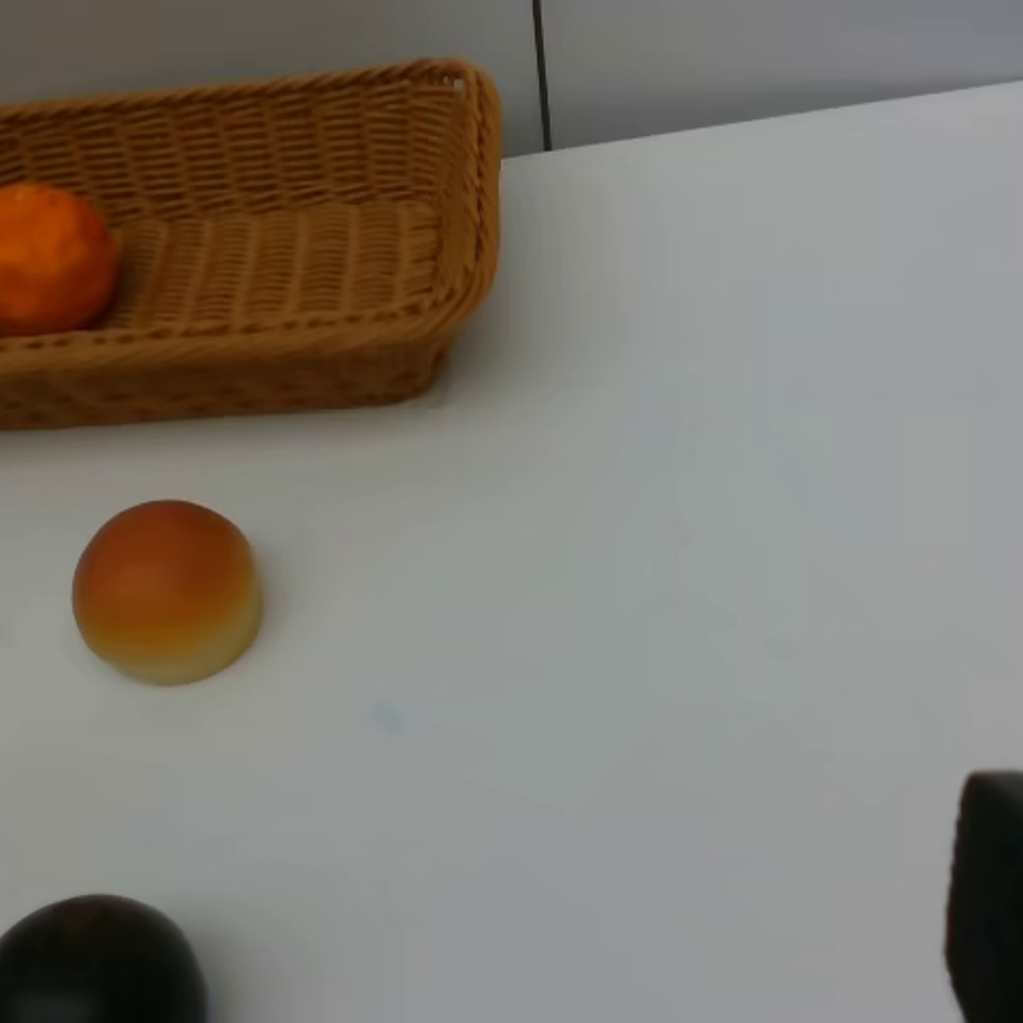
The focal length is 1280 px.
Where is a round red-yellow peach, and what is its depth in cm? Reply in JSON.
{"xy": [167, 591], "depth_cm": 43.6}
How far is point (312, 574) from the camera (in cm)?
48.9
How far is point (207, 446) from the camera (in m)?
0.545
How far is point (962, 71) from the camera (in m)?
0.653
